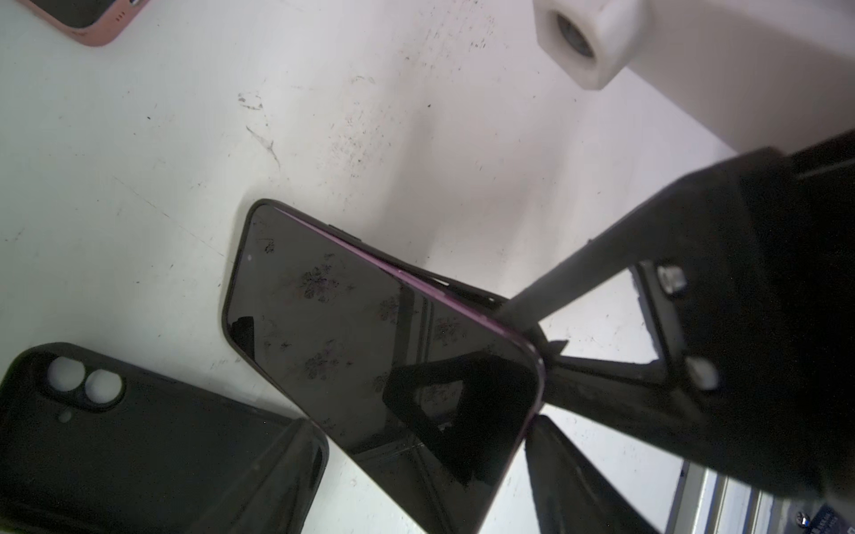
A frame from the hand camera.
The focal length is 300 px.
gripper pushed 6 centimeters where it points... still short of the empty black case at (139, 444)? True or false?
=> False
Sideways, where's the empty black case at (139, 444) compared to the fingertips?
=> About 14.0 centimeters left.
Give the up/down error between the gripper's forward axis and the empty black case at (139, 444), measured in the wrist camera view.
=> Estimate: 5.4 centimeters down.
